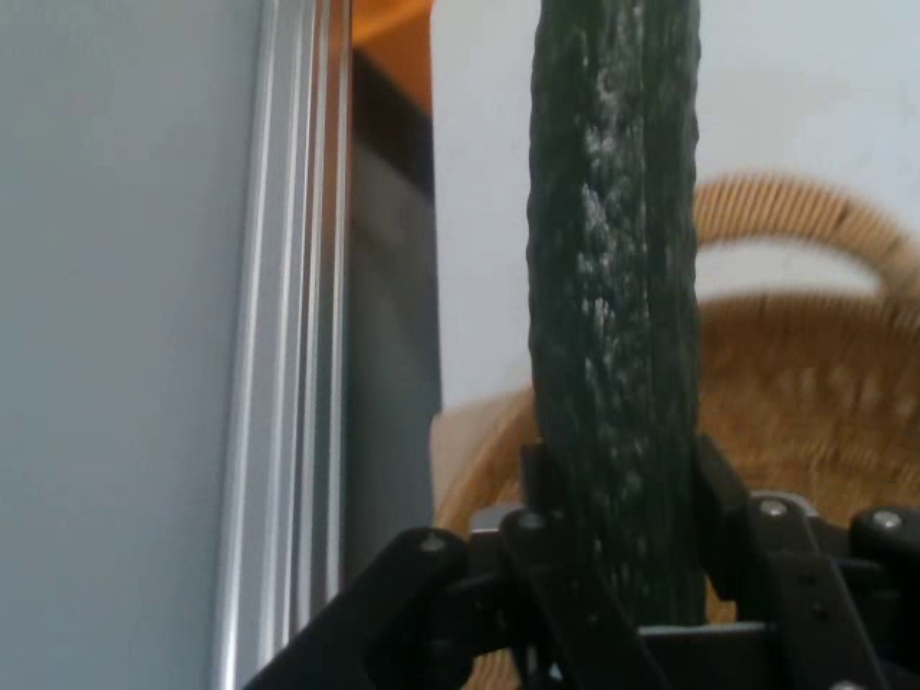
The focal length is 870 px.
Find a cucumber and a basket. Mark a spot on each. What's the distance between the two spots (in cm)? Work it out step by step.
Cucumber: pixel (611, 247), depth ≈ 15.3 cm
Basket: pixel (810, 380), depth ≈ 32.3 cm
Offset in the image plane ≈ 10.6 cm
Depth offset = 32.3 - 15.3 = 17.0 cm
Distance = sqrt(offset in the image plane^2 + depth offset^2) = sqrt(10.6^2 + 17.0^2) = 20.0 cm
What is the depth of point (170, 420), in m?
0.549
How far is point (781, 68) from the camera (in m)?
0.407
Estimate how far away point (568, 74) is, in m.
0.156
